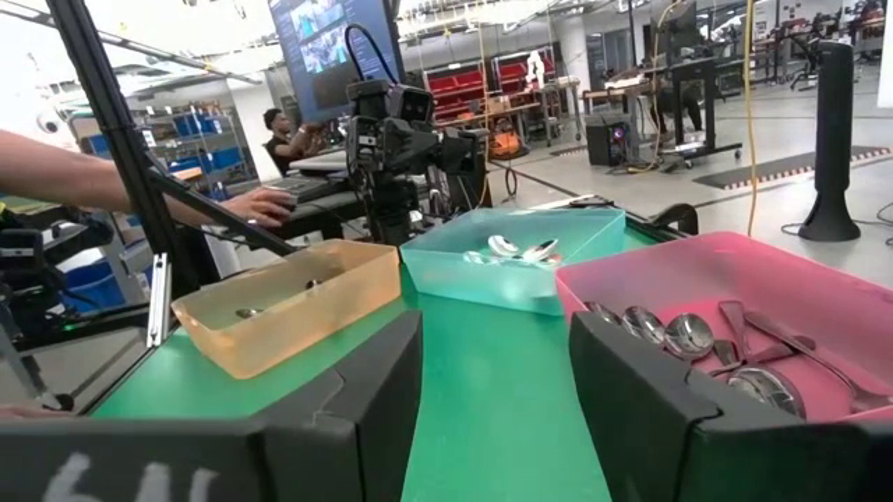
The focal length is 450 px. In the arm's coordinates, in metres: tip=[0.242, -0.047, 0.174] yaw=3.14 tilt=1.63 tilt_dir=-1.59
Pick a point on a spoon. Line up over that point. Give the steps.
Spoon: at (689, 339)
Going straight down, the gripper lands: below the image
Gap right in the image ≈ 0.158 m
Gap up in the image ≈ 0.234 m
Image right, in the arm's axes = (cos(yaw), sin(yaw)) = (cos(3.14), sin(3.14)) = (-1.000, 0.002)
Image up, in the arm's axes = (-sin(yaw), cos(yaw)) = (-0.002, -1.000)
Move = gap right × image right + gap up × image up = 0.158 × (-1.000, 0.002) + 0.234 × (-0.002, -1.000) = (-0.158, -0.234) m
New position = tip + move = (0.242, -0.047) + (-0.158, -0.234) = (0.084, -0.281) m
Length of the move = √((-0.158)² + (-0.234)²) = 0.282 m
Already lined up (within 0.02 m)? 0.282 ≥ 0.02, so no
